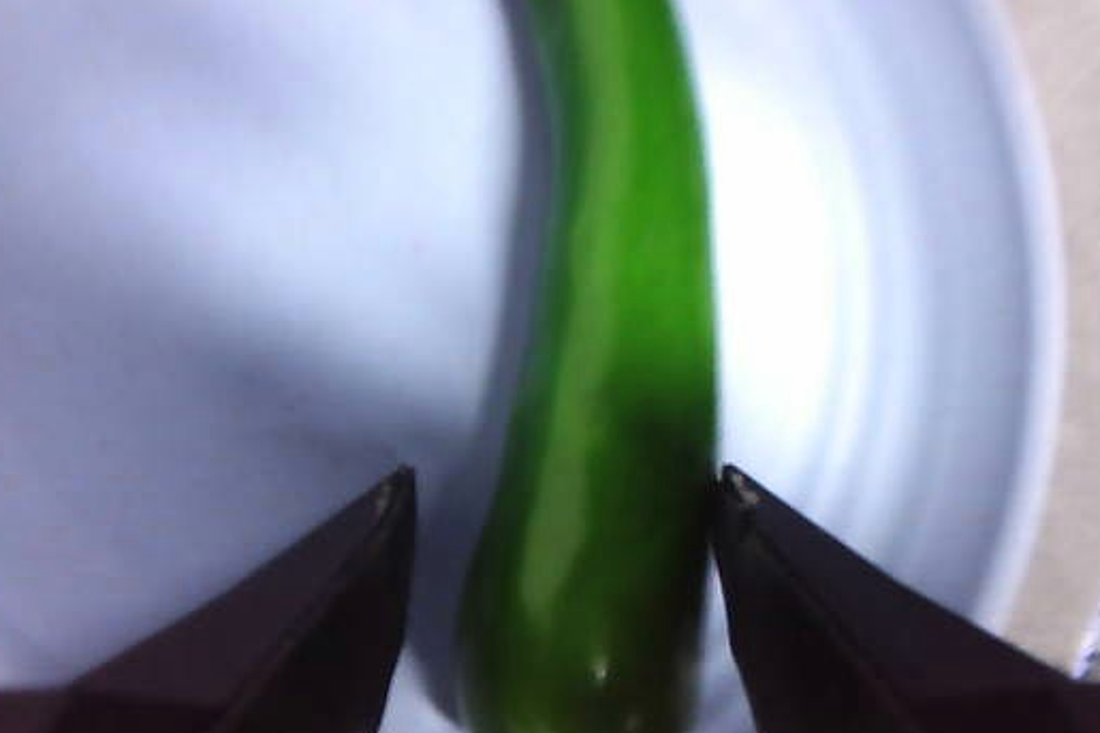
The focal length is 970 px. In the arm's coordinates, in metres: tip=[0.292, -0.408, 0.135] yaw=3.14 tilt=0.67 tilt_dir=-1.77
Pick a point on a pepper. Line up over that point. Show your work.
Pepper: pixel (605, 411)
Where the gripper would land: (560, 505)
Error right in the picture ≈ 0.007 m
Error up in the picture ≈ 0.014 m
Picture right, in the arm's axes = (cos(yaw), sin(yaw)) = (cos(3.14), sin(3.14)) = (-1.000, 0.002)
Picture up, in the arm's axes = (-sin(yaw), cos(yaw)) = (-0.002, -1.000)
Move = error right × picture right + error up × picture up = 0.007 × (-1.000, 0.002) + 0.014 × (-0.002, -1.000) = (-0.007, -0.014) m
New position = tip + move = (0.292, -0.408) + (-0.007, -0.014) = (0.285, -0.422) m
Length of the move = √((-0.007)² + (-0.014)²) = 0.016 m
Already lined up (within 0.02 m)? 0.016 < 0.02, so yes
